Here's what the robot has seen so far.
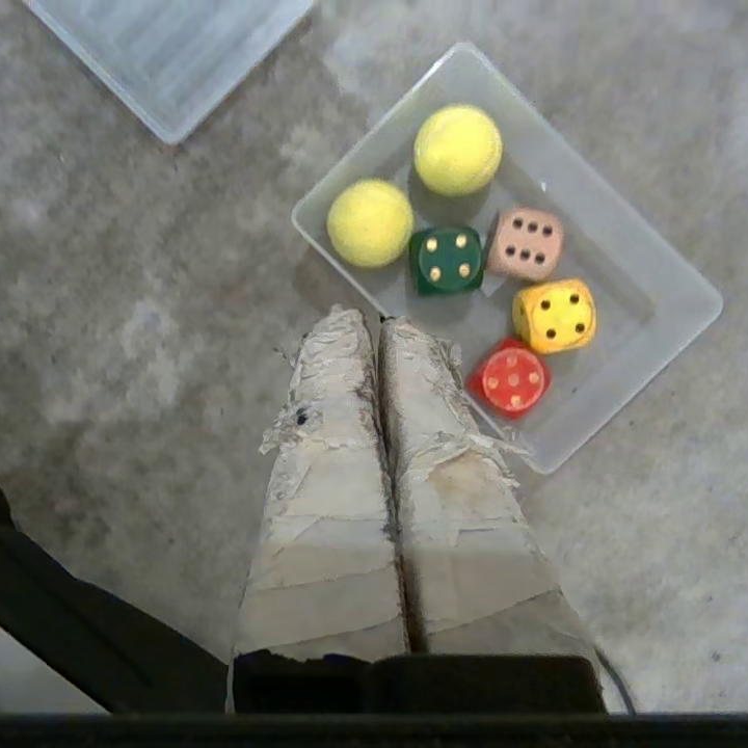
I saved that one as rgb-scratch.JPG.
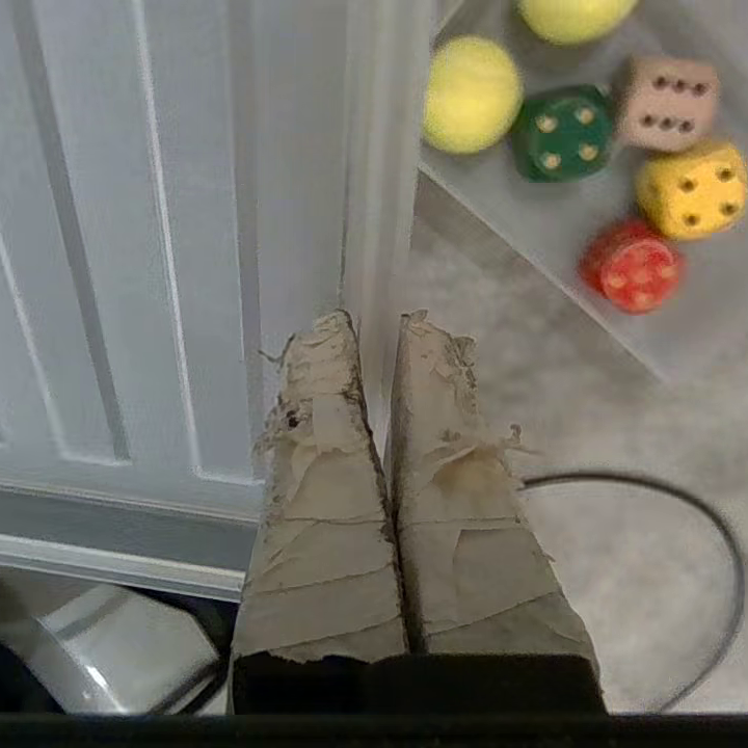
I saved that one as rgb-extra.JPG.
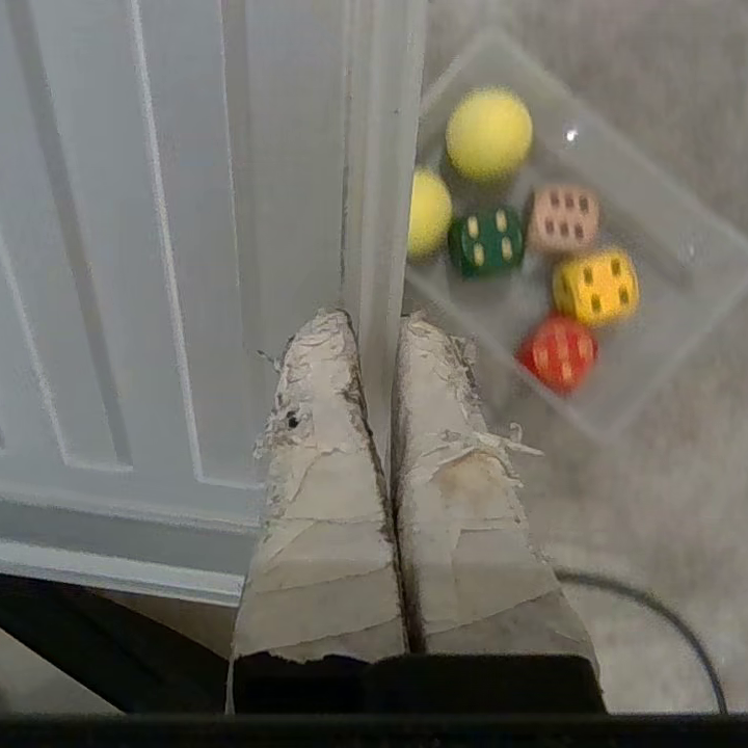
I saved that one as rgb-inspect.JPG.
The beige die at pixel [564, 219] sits 50.1 centimeters from the camera.
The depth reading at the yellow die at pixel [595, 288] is 50.1 centimeters.
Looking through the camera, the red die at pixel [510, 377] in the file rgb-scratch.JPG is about 49.2 centimeters away.
